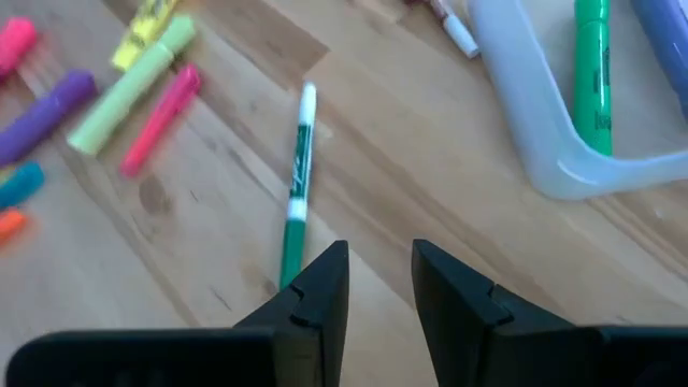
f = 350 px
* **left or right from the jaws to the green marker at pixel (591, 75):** right
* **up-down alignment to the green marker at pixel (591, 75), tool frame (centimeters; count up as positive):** 5.0
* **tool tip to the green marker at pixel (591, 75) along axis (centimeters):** 10.3
